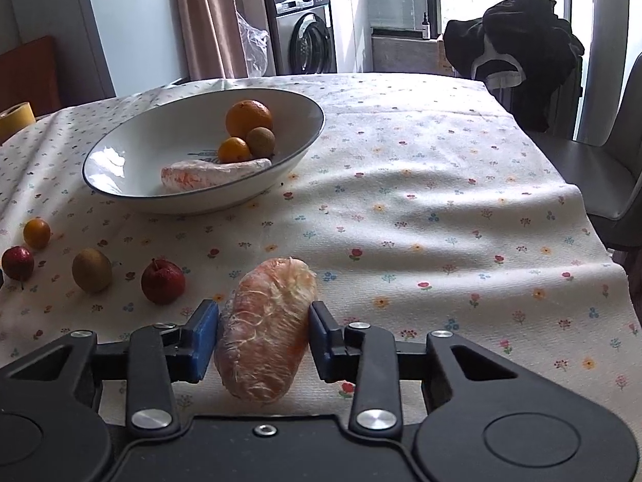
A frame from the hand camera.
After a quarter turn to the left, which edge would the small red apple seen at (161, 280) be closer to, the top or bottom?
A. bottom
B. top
A. bottom
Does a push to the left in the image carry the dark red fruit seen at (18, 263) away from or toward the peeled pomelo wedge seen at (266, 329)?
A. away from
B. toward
A. away from
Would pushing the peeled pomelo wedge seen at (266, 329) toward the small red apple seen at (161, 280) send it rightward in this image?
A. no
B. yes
A. no
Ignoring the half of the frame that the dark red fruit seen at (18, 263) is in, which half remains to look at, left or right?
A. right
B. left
A. right
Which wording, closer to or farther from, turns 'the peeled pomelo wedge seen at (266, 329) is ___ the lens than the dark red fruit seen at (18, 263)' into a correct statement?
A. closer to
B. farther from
A. closer to
